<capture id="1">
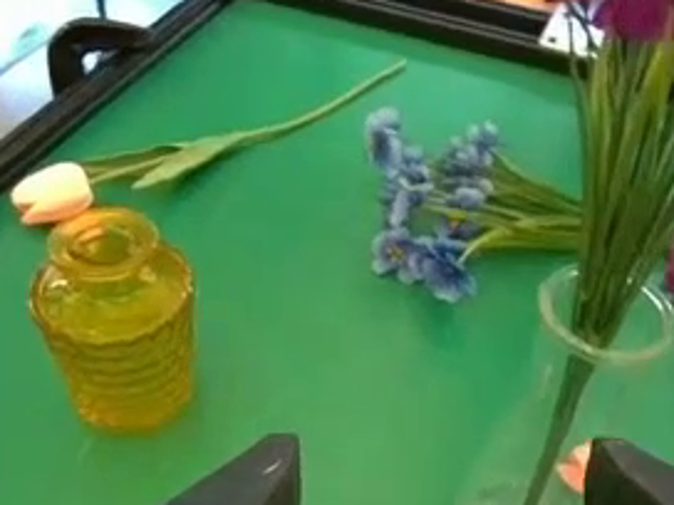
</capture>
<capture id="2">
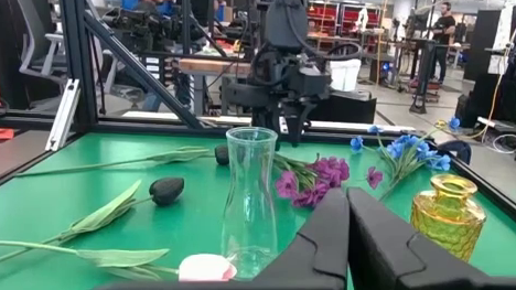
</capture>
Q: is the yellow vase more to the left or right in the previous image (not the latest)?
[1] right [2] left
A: 2
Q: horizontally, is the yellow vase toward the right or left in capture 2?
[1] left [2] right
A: 2
